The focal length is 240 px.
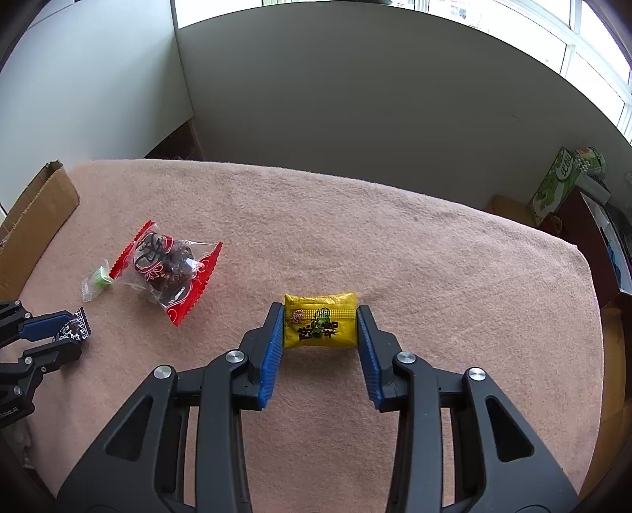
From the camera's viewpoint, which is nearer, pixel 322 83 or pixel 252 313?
pixel 252 313

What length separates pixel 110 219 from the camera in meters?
0.181

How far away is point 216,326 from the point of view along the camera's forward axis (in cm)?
12.6

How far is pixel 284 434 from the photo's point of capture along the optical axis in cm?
9.3

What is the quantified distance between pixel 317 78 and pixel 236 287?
0.555 m

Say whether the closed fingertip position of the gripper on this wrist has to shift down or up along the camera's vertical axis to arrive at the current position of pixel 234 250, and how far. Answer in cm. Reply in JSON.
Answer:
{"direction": "up", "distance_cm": 3.6}

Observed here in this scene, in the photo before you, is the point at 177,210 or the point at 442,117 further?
the point at 442,117

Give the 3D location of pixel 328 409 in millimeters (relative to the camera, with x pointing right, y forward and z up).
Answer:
(6, 101, -79)

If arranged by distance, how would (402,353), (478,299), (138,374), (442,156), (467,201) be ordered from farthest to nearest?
(467,201)
(442,156)
(478,299)
(138,374)
(402,353)

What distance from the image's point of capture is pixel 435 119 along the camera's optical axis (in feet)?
1.575

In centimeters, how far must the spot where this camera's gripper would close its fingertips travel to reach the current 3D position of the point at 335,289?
1.9

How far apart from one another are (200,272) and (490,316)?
18.0 centimetres

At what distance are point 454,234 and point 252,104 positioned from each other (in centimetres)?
63.7

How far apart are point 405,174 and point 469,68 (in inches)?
14.05

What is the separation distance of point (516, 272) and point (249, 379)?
192mm

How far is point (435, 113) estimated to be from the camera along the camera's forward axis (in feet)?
1.539

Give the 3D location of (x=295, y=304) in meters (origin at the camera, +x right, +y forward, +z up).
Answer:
(-0.011, 0.116, -0.027)

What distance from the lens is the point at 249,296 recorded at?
0.453 feet

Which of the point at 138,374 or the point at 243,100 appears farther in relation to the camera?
the point at 243,100

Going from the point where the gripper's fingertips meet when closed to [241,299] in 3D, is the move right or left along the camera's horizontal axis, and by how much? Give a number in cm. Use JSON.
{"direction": "left", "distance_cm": 4.6}

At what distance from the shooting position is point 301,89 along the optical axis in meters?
0.515

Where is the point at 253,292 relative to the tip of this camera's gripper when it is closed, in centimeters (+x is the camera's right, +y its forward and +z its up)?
(-3.9, 1.0, 1.1)

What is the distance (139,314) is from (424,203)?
0.227m

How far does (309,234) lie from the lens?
0.539 ft

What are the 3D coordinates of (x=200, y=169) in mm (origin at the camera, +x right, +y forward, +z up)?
(-118, 215, 80)

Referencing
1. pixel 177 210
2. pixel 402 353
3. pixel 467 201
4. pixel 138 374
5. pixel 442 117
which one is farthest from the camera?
pixel 467 201

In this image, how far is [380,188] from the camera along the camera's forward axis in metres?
0.191
